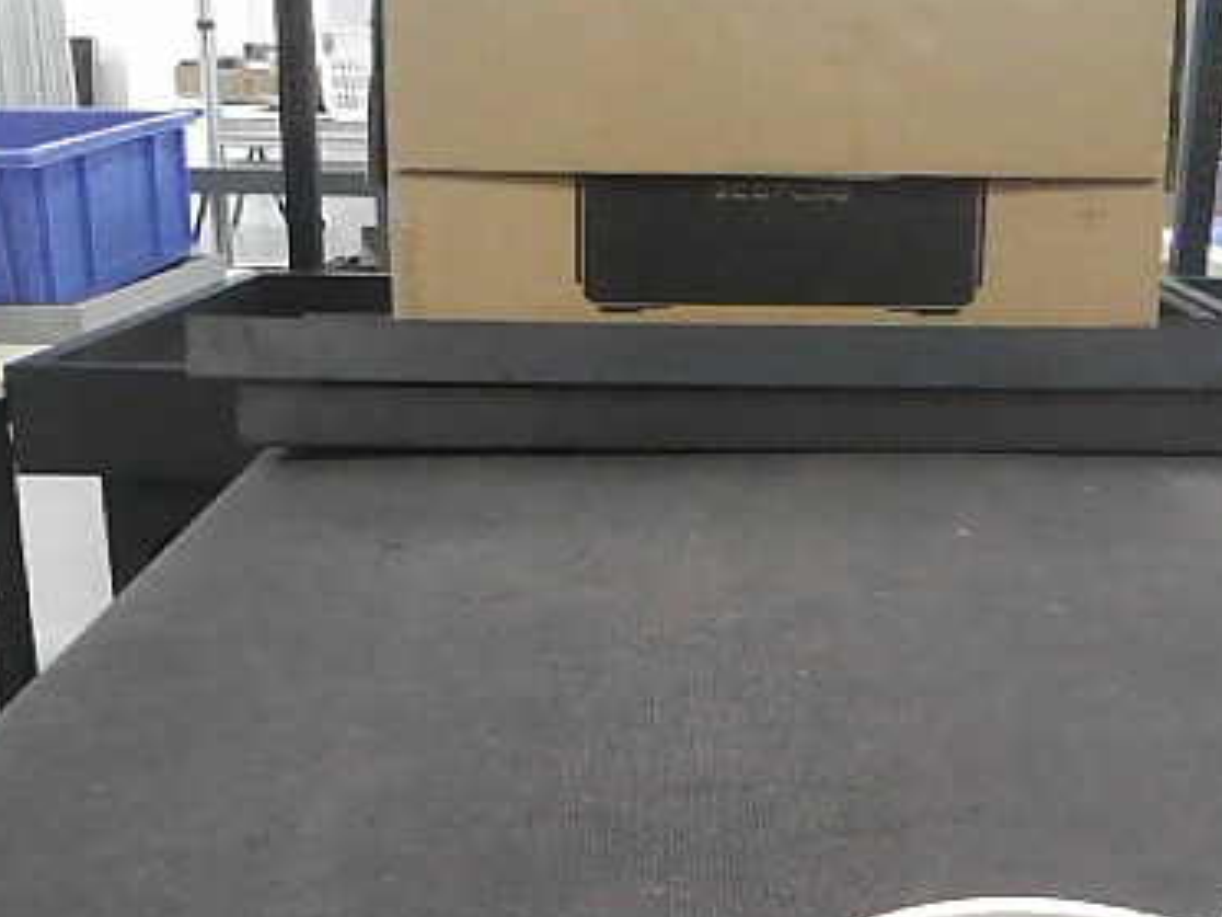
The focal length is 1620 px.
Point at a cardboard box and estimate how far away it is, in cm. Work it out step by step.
Pixel: (629, 133)
Opposite edges: (387, 130), (1169, 139)
Size in the image = sqrt((1169 - 387)^2 + (139 - 130)^2) = 782 px
Real size ≈ 45.8 cm
Distance = focal length * real size / size in the image = 1620 * 45.8 / 782 = 94.9 cm
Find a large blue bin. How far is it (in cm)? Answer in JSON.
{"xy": [37, 202], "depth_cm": 147.6}
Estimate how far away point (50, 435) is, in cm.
134.1
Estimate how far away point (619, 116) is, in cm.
93.5
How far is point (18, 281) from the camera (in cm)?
148.8
